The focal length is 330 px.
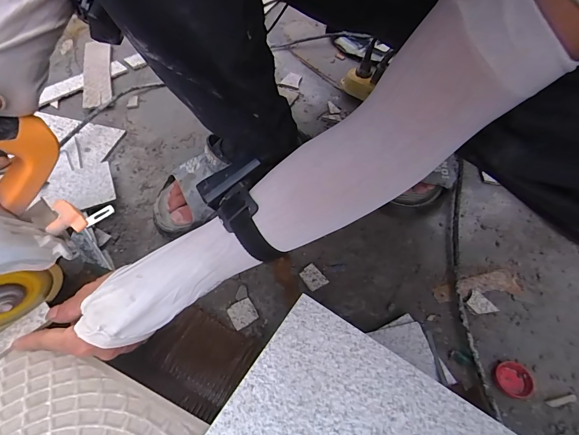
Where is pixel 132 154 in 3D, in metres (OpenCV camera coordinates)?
(-0.313, -0.126, 0.655)

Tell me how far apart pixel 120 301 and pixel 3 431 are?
0.156 meters

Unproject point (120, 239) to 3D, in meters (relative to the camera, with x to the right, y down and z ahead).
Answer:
(-0.280, 0.036, 0.543)

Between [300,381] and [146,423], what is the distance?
0.478 feet

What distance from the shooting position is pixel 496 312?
488 millimetres

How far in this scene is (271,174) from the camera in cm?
30.4

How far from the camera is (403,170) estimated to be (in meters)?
0.250

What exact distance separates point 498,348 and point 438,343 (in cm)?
8.3

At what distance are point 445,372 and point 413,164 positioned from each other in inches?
12.26

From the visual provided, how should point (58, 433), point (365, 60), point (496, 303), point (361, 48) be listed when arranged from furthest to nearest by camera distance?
point (361, 48) > point (365, 60) > point (496, 303) > point (58, 433)

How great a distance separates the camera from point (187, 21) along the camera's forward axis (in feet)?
0.907

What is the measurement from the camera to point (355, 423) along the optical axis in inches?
11.77

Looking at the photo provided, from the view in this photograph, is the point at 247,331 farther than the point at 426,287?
No

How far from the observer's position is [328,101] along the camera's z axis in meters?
0.732

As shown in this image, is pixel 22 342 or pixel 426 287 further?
pixel 426 287

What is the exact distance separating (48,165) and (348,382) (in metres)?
0.369

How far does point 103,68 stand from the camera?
82.1 centimetres

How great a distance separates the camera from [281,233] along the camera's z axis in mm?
282

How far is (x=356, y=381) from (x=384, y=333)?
0.125 m

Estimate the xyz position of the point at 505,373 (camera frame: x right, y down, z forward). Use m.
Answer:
(0.296, 0.214, 0.450)

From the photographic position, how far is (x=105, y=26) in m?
0.325

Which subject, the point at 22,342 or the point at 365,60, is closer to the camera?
the point at 22,342

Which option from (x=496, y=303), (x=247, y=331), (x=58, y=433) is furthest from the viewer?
(x=496, y=303)
